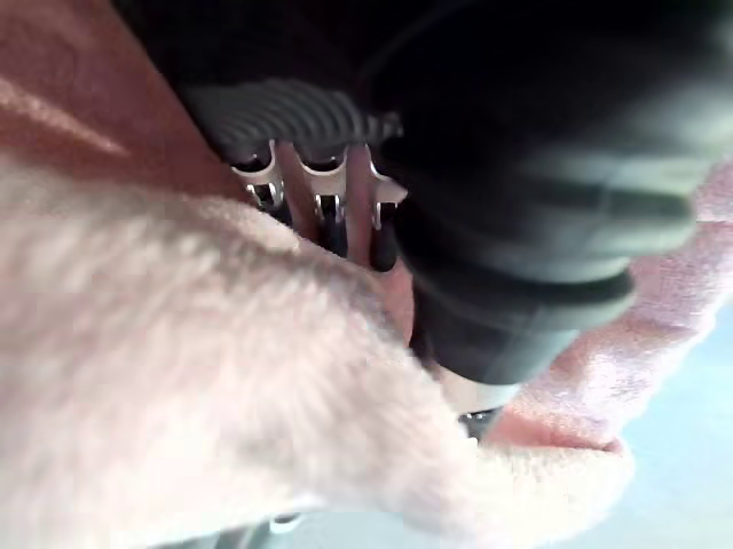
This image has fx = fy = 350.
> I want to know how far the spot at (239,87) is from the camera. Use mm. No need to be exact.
71 mm
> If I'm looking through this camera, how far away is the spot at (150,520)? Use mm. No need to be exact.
75 mm
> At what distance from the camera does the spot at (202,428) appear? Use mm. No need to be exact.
74 mm
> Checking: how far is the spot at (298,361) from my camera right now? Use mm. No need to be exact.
83 mm
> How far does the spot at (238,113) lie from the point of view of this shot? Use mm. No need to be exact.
78 mm
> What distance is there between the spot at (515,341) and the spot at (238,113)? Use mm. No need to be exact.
79 mm
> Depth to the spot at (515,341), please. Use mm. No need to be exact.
73 mm
